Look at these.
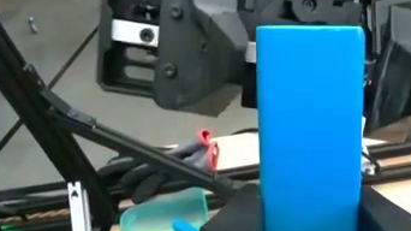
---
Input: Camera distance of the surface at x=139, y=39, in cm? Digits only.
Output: 18.3
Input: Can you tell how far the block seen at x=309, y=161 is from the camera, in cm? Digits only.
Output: 8.7
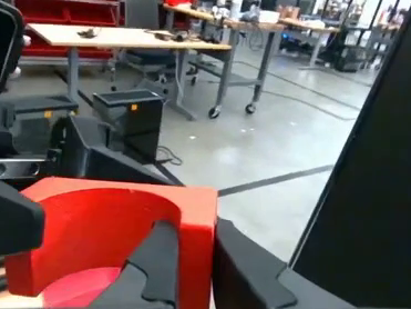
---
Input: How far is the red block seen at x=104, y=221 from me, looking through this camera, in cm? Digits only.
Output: 11.2
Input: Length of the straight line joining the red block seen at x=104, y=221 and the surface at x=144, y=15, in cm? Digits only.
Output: 419.5
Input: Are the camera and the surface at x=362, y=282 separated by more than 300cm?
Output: no
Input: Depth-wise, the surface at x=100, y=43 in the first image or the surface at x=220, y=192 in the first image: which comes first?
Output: surface at x=100, y=43 in the first image
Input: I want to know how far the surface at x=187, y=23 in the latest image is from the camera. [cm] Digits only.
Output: 435.6
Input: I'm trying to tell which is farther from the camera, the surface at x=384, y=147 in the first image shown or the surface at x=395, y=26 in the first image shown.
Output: surface at x=384, y=147 in the first image shown
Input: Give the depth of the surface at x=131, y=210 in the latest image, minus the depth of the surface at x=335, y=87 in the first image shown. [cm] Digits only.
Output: 2.7
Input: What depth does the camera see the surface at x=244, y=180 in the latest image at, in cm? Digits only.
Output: 285.6
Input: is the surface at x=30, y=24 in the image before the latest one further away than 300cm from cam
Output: yes
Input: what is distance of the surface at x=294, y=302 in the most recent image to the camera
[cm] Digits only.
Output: 6.2
